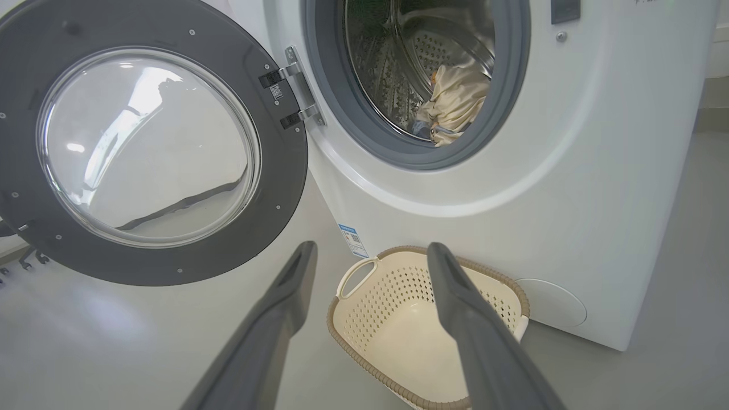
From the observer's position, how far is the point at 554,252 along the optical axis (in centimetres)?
36.3

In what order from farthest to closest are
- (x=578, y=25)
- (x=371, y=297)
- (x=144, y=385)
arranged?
(x=144, y=385) → (x=371, y=297) → (x=578, y=25)

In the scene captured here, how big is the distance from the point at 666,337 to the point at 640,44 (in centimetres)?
44.6

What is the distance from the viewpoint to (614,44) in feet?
0.683

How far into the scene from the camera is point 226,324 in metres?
0.762

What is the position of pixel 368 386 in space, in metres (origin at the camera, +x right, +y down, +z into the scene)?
(0.011, 0.289, 0.506)

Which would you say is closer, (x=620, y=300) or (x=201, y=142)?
(x=620, y=300)

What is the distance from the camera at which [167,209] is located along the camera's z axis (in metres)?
0.442

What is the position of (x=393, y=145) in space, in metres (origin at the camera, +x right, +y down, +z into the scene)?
(0.054, -0.145, 0.491)

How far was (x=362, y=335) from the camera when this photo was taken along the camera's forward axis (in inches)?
21.90

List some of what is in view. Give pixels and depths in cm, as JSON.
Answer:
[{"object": "clothes", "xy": [456, 102], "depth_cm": 41.7}]

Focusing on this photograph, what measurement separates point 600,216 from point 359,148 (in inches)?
14.70

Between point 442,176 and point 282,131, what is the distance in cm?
29.4

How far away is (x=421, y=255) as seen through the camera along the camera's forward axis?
1.794 feet

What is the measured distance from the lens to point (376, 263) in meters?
0.567

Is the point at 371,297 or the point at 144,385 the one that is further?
the point at 144,385

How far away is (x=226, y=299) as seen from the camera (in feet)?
2.858

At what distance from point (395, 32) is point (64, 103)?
670 millimetres
